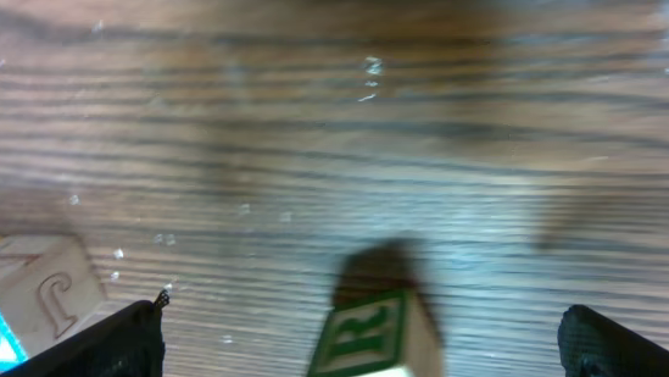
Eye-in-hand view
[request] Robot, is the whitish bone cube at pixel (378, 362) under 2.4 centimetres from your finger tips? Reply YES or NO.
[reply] YES
